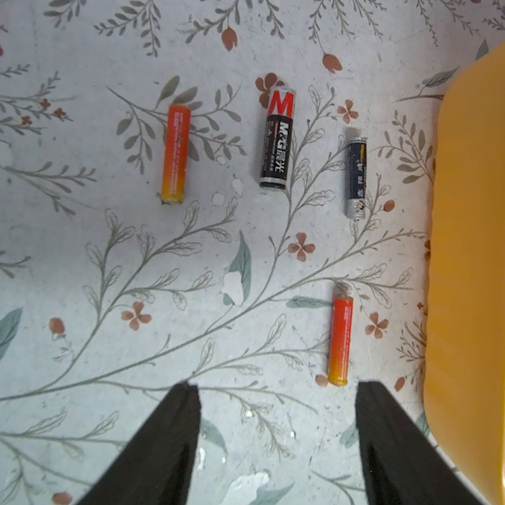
1. How much should the end effector move right or left, up or down, and forward or back to get to the storage box @ column 474, row 227?
(A) right: 0.088 meters, up: 0.013 meters, forward: 0.072 meters
(B) left: 0.088 meters, up: 0.013 meters, forward: 0.072 meters
(A) right: 0.088 meters, up: 0.013 meters, forward: 0.072 meters
